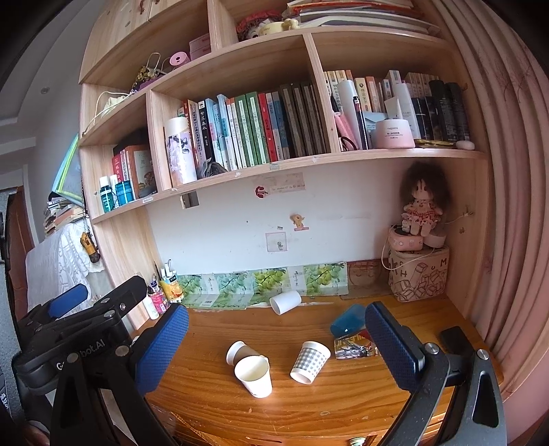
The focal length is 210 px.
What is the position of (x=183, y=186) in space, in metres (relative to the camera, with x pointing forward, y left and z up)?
(0.413, 0.203, 0.121)

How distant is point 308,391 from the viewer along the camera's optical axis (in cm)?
37.1

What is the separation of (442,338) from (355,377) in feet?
0.835

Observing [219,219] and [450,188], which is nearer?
[450,188]

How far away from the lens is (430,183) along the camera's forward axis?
0.483 m

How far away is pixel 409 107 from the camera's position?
1.108 ft

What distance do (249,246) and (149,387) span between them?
70.3 centimetres

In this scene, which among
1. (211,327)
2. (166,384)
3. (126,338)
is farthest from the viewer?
(211,327)

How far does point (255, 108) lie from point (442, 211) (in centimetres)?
59.6

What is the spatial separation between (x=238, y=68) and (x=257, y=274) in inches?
26.89

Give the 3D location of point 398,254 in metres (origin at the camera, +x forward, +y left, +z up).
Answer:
(0.557, -0.359, -0.035)

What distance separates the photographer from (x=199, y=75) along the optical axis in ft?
1.203

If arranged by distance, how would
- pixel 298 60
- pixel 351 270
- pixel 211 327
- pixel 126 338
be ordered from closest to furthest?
pixel 126 338, pixel 298 60, pixel 211 327, pixel 351 270

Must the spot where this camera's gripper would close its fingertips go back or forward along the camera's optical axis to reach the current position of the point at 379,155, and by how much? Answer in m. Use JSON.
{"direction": "forward", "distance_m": 0.195}

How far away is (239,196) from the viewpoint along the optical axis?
707 mm

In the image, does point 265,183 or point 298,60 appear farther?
point 265,183

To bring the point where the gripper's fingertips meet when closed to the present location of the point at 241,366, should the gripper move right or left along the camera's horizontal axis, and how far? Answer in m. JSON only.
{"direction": "left", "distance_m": 0.077}

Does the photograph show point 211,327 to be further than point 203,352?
Yes

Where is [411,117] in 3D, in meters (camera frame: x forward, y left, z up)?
(0.344, -0.302, 0.282)

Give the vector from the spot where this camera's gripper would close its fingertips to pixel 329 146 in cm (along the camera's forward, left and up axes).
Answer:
(21.8, -9.3, 21.0)

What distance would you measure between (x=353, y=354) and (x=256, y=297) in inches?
18.09

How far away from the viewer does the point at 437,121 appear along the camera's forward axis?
0.337 metres

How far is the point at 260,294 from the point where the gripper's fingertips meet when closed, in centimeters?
70.0

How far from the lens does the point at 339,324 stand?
49.9 centimetres

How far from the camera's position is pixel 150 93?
13.62 inches

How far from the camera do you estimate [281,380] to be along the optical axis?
16.25 inches

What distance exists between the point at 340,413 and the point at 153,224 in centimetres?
93.2
